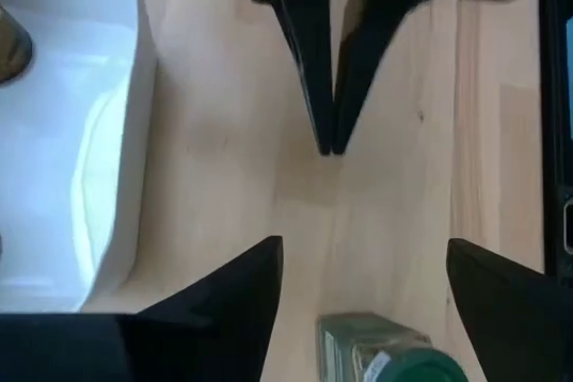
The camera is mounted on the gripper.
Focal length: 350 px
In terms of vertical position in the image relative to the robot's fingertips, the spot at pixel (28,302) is further down.
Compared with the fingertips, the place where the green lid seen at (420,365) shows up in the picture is lower.
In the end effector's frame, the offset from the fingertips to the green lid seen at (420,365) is 2.7cm right, 5.3cm down and 0.6cm forward.
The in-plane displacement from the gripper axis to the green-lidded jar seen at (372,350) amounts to 1.0cm right and 5.8cm down.
